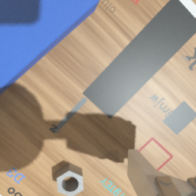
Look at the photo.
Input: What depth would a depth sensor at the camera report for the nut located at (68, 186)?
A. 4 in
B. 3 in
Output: A
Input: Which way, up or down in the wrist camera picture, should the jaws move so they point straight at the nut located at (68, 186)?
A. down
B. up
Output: A
